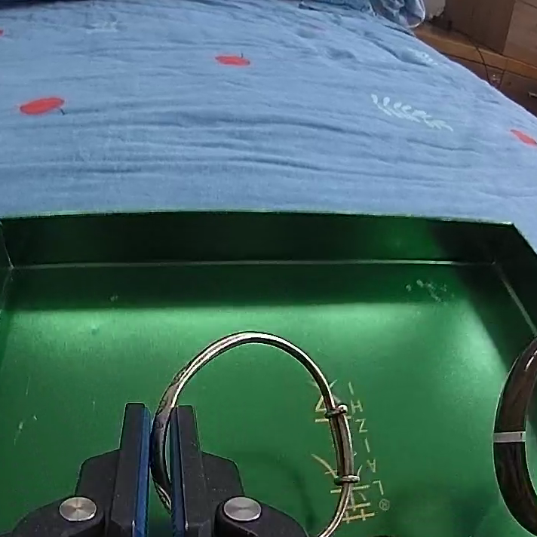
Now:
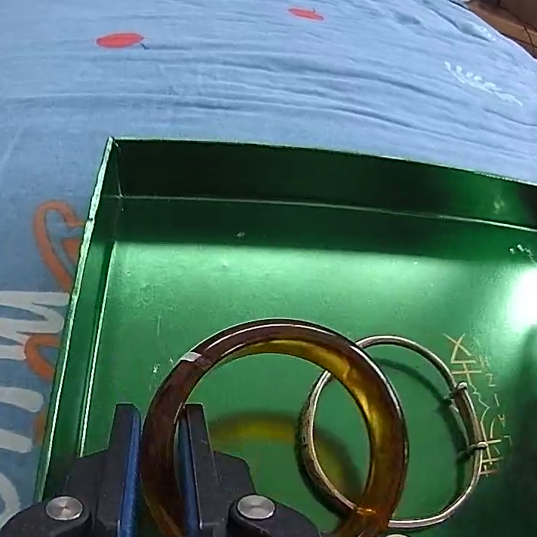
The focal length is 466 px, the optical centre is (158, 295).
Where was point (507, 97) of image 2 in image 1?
[437, 124]
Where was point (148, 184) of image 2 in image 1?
[34, 254]
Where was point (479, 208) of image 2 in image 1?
[376, 248]
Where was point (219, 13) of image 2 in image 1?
[144, 68]
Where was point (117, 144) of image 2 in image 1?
[1, 222]
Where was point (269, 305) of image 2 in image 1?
[136, 364]
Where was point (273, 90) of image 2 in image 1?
[177, 147]
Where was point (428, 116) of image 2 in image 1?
[340, 155]
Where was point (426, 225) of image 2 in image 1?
[309, 273]
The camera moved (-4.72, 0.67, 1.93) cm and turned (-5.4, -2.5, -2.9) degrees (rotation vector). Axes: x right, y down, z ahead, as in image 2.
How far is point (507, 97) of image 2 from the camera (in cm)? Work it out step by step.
Match in image 1: (437, 124)
Lens distortion: too large to triangulate
Depth by eye ~ 36.2 cm
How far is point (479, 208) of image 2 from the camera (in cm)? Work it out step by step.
Match in image 1: (376, 248)
Lens distortion: too large to triangulate
Depth by eye ~ 20.5 cm
